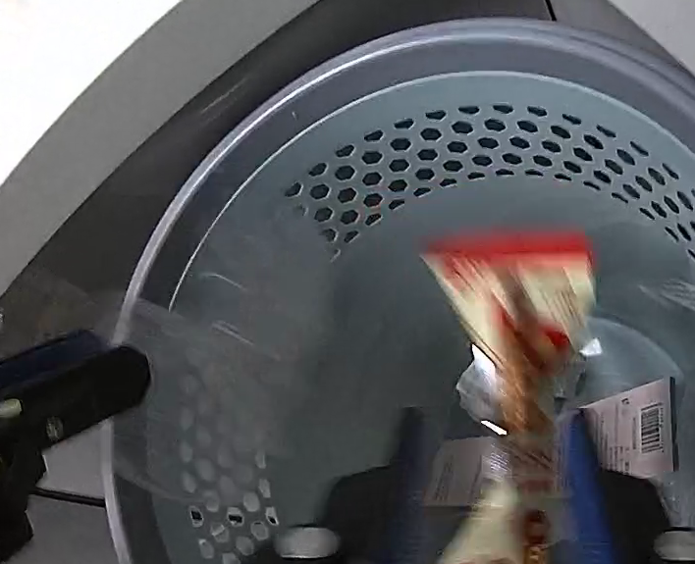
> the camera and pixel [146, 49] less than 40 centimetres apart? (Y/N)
Y
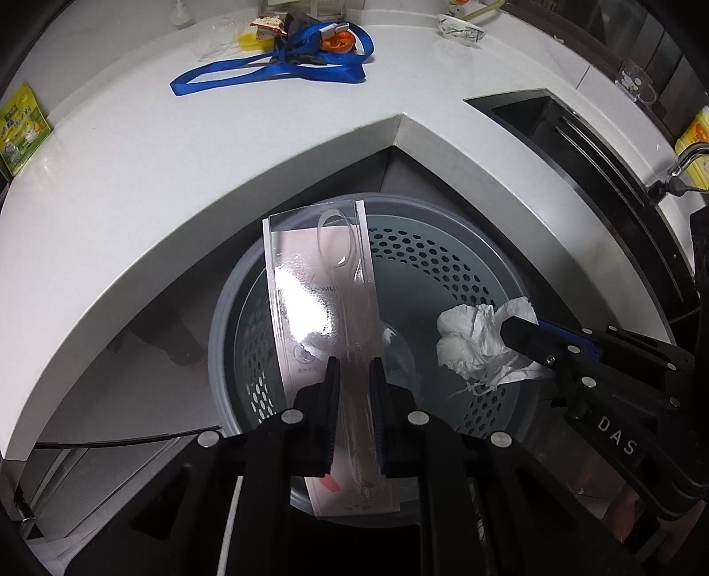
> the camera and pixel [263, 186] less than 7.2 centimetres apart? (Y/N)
N
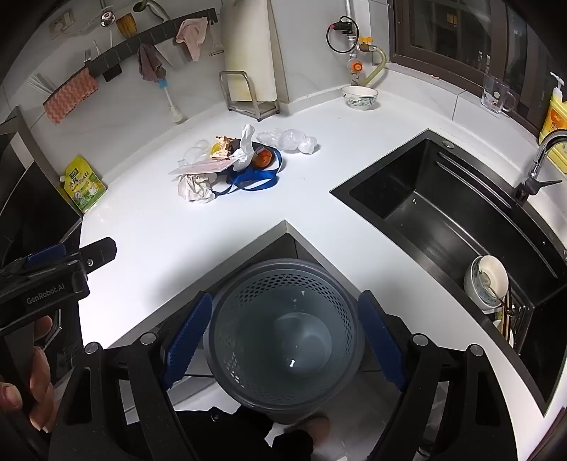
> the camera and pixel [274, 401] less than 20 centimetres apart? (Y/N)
N
